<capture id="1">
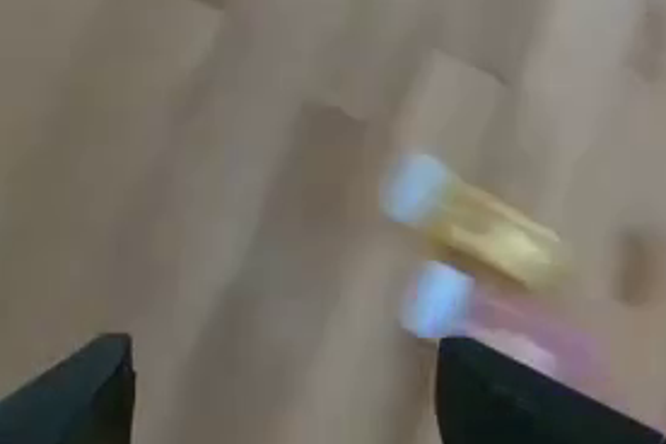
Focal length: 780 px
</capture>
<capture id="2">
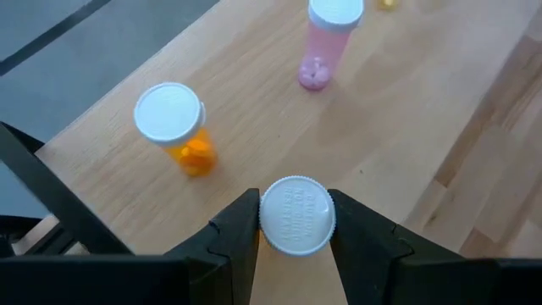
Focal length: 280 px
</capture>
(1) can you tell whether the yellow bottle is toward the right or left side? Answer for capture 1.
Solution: right
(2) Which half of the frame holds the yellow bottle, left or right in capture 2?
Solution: left
